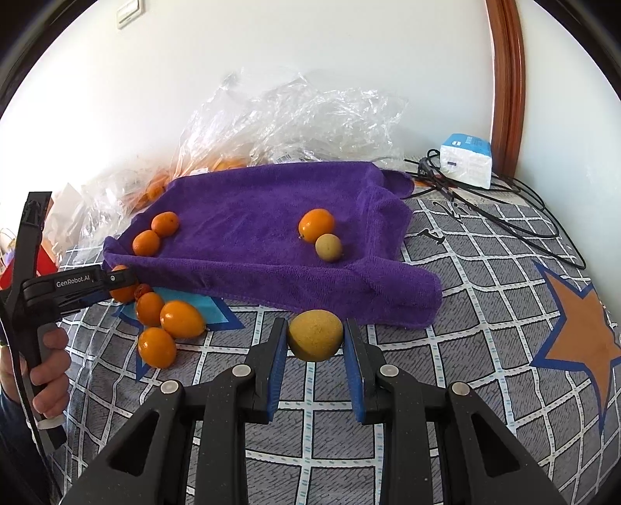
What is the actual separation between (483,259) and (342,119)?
30.1 cm

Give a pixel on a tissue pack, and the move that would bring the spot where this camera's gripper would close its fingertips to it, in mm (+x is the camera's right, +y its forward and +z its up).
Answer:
(466, 159), offset (231, 159, 197)

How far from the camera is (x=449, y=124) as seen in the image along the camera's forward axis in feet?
1.251

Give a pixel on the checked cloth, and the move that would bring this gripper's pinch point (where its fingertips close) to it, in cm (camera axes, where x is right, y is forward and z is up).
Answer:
[466,311], offset (11.3, 2.3, 0.1)

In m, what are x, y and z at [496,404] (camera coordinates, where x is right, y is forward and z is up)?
(0.111, 0.096, -0.086)

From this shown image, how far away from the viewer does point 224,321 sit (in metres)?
0.186

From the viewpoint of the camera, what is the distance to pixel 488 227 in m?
0.233

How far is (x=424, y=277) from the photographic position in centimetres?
14.2

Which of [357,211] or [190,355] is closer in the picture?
[190,355]

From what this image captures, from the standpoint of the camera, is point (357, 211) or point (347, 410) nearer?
point (347, 410)

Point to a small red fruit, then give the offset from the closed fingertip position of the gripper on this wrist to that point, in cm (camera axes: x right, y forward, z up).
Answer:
[143,289], offset (-17.7, 6.8, 1.1)

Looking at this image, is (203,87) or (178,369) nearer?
(178,369)

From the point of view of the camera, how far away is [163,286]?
0.216m

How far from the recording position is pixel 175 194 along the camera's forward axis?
1.115 ft

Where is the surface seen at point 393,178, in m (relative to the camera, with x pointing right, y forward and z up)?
(0.105, 0.294, 0.116)

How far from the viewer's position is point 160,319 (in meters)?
0.165

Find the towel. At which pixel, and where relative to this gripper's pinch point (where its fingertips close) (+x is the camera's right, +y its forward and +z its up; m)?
(252, 233), offset (-0.071, 0.132, 0.071)

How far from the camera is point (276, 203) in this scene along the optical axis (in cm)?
30.4

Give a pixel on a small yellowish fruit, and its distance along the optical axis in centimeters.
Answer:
(328, 247), 20.4 centimeters

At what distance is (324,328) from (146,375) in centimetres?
16.5

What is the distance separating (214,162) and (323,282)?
1.166ft

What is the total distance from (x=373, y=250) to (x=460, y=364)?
104 mm

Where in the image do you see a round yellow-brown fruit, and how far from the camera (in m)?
(315, 340), 0.100 m
